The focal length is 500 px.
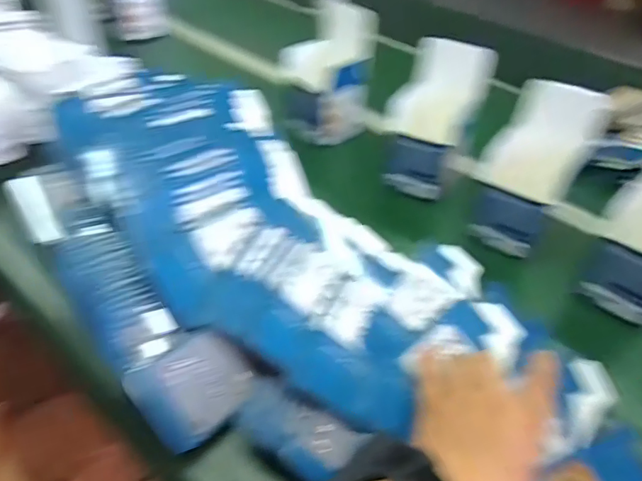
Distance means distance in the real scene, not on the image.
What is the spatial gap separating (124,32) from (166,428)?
84.8cm

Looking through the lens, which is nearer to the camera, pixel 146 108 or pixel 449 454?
pixel 449 454

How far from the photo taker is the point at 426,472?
0.957 ft

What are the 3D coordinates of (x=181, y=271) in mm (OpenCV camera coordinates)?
(-127, 29, 461)

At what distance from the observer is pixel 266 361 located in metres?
0.420

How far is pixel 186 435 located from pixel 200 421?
0.015 meters

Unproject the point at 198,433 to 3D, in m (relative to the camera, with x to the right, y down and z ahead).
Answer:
(-0.101, 0.159, 0.411)

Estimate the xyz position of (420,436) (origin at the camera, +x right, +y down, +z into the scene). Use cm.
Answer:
(7.1, 14.0, 35.3)

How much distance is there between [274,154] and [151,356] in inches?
9.78

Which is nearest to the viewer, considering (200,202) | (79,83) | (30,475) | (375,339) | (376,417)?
(376,417)

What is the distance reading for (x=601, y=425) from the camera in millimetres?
422

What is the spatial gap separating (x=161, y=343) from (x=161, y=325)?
16 mm

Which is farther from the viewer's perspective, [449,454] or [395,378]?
[395,378]

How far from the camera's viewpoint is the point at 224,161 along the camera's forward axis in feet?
1.743

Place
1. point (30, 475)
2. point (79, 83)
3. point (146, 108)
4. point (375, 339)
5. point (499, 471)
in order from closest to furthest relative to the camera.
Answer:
point (499, 471) → point (375, 339) → point (146, 108) → point (79, 83) → point (30, 475)

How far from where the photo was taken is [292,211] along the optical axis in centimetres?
52.6

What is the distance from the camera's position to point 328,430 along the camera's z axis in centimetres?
39.9

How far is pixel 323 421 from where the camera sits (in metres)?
0.401

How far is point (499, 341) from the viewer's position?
0.461m

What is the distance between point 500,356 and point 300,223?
0.765ft

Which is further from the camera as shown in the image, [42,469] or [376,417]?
[42,469]

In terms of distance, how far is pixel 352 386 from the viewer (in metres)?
0.406

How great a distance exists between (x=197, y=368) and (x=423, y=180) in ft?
1.263
